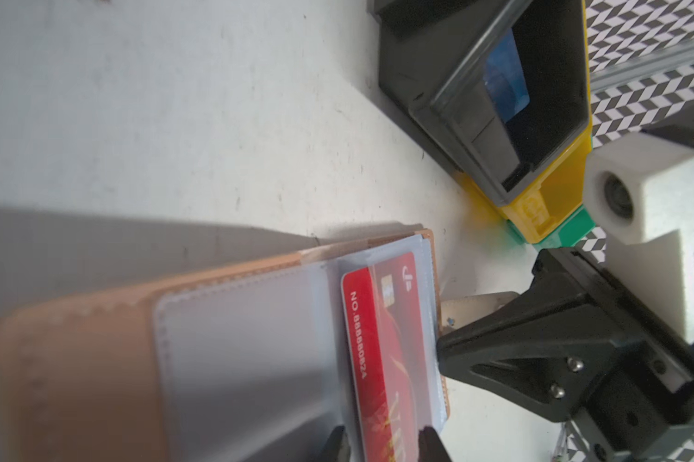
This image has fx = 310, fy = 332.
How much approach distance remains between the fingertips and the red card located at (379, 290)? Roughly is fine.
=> 4 cm
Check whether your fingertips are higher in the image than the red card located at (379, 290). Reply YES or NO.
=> NO
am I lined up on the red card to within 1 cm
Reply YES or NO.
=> NO
